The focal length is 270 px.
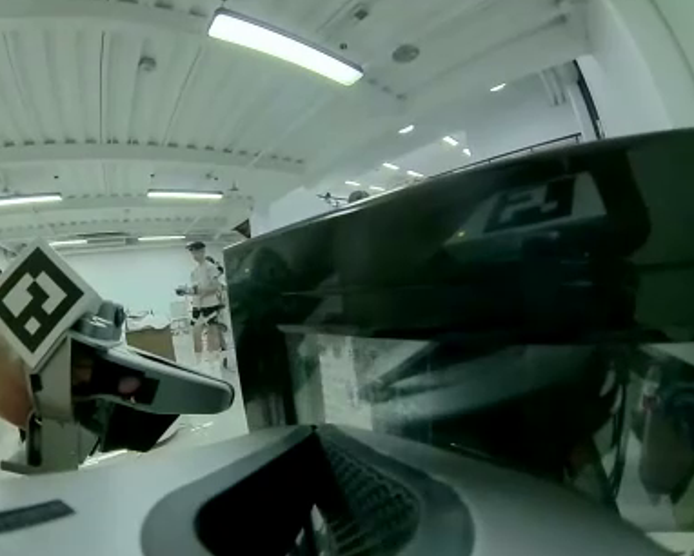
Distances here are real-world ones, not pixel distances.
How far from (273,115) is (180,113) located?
3.255 ft

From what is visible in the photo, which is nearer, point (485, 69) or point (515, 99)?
point (485, 69)

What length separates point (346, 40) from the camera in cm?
182.2

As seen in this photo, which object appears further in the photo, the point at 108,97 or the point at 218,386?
the point at 108,97

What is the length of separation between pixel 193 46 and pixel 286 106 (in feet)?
3.924

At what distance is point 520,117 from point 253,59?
5945 millimetres

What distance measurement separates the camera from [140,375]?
0.151 metres

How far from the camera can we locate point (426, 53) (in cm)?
206.4

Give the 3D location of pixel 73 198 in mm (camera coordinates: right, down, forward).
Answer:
(-4455, -1380, 3174)

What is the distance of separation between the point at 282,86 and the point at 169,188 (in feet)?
9.502

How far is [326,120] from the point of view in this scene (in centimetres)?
302.9

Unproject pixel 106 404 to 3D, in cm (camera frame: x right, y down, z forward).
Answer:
(-18.3, 9.7, 15.2)

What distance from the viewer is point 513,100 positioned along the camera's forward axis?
5194 mm

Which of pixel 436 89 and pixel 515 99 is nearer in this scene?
pixel 436 89

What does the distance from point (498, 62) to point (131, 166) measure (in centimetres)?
443.4

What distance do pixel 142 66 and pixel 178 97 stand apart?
51.2 centimetres

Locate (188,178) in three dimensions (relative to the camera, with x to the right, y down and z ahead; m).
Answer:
(-2.500, -1.615, 3.821)

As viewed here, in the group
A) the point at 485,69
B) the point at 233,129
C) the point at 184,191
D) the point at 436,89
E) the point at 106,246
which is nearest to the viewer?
the point at 485,69

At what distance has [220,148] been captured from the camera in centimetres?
318.9

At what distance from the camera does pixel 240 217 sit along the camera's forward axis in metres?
5.514

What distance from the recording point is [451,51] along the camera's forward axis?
2040mm

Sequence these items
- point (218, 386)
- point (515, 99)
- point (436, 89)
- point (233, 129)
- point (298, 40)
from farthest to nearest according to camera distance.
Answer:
point (515, 99) > point (233, 129) > point (436, 89) > point (298, 40) > point (218, 386)

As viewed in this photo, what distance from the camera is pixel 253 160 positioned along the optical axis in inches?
138.06
